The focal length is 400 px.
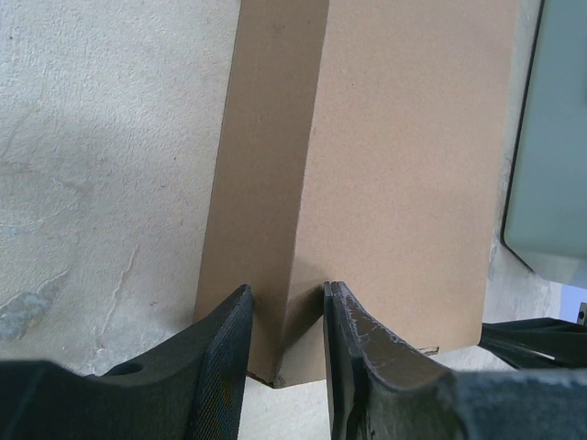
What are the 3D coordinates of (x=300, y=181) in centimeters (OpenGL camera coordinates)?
(0.3, 1.4, -13.9)

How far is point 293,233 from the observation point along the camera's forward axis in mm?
137

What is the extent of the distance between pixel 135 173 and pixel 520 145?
448mm

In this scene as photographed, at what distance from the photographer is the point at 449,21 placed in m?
0.200

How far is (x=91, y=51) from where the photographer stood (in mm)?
147

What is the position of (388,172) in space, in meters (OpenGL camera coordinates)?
(0.041, 0.020, -0.170)

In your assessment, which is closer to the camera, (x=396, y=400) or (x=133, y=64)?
(x=396, y=400)

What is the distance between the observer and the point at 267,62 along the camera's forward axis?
0.537 feet

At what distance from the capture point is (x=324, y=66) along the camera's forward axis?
0.142 meters

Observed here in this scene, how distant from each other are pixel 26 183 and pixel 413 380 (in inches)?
5.37

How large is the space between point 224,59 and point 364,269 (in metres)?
0.115

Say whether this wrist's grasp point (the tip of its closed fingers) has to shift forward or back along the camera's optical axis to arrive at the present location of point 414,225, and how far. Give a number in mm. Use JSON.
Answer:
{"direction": "forward", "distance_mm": 38}

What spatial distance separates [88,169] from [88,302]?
1.95 inches

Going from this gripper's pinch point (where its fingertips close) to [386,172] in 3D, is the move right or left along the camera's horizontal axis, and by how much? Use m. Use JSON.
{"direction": "right", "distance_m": 0.040}

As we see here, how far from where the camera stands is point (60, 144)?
142 mm

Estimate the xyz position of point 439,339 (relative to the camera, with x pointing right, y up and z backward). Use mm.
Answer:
(80, -65, -210)

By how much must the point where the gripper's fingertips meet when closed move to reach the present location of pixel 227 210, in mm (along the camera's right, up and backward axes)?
(-28, 30, -22)

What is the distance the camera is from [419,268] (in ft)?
0.626

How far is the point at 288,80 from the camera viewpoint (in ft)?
0.500

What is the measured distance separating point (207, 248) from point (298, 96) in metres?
0.078

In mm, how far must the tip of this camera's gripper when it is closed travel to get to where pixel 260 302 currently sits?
13

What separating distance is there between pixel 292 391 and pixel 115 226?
138 mm

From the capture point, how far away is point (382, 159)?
167mm

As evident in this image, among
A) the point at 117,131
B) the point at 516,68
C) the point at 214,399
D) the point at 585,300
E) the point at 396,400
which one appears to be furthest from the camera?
the point at 585,300

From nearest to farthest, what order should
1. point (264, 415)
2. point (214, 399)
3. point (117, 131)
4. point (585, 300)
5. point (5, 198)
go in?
point (214, 399)
point (5, 198)
point (117, 131)
point (264, 415)
point (585, 300)

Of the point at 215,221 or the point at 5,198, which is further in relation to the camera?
the point at 215,221

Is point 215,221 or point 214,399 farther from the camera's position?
point 215,221
